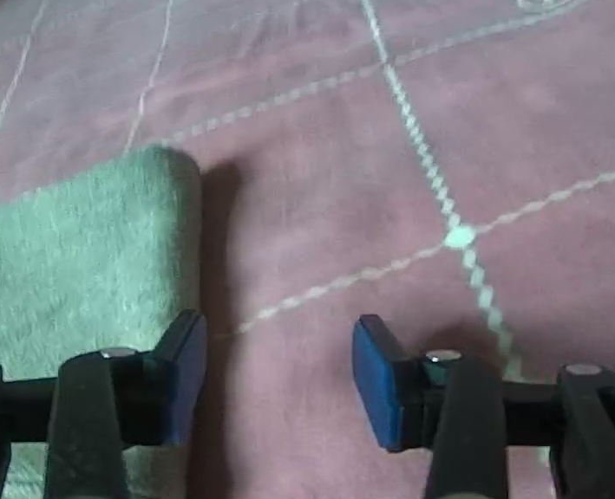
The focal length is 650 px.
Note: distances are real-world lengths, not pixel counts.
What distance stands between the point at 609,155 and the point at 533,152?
3.0 cm

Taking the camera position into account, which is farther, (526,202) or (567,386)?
(526,202)

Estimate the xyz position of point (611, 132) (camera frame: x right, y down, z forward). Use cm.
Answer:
(11.9, -4.3, 23.0)

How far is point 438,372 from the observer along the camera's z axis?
0.341 feet

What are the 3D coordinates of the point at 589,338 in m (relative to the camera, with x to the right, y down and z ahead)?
(0.081, 0.027, 0.174)

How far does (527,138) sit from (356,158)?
0.237ft

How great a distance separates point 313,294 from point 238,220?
0.059m

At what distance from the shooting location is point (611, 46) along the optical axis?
272mm

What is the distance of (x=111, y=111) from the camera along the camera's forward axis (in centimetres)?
39.1

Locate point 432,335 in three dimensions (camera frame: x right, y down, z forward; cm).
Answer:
(3.8, 2.7, 19.6)

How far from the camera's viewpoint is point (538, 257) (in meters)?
0.201

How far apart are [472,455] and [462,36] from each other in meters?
0.287

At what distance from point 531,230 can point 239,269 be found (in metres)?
0.107

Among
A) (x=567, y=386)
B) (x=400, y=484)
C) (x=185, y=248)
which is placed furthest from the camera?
(x=185, y=248)

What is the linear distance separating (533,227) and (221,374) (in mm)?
114

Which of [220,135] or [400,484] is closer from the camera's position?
[400,484]

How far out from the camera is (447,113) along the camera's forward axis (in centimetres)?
27.5

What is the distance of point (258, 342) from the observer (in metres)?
0.216

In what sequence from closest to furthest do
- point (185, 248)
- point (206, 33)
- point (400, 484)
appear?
1. point (400, 484)
2. point (185, 248)
3. point (206, 33)

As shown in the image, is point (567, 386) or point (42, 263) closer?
point (567, 386)

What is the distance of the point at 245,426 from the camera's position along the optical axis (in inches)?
7.55

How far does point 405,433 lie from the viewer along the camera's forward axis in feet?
0.349

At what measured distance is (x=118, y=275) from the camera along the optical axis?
242 mm
